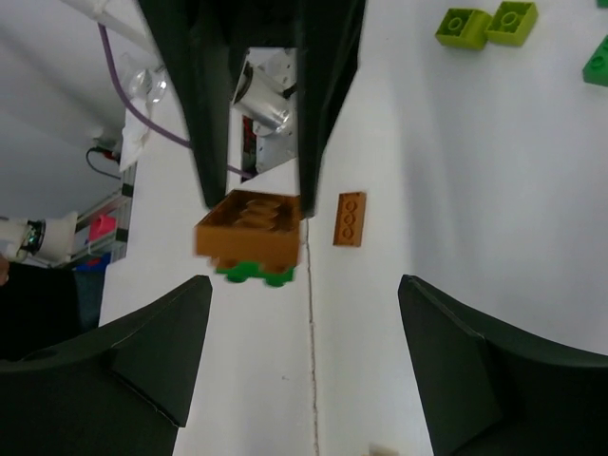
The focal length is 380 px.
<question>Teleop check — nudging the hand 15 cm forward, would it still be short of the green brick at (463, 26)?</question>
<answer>Yes</answer>
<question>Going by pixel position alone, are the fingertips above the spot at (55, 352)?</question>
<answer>Yes</answer>
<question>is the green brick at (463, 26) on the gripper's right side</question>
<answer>Yes</answer>
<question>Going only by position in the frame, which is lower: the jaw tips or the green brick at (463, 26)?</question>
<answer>The jaw tips</answer>
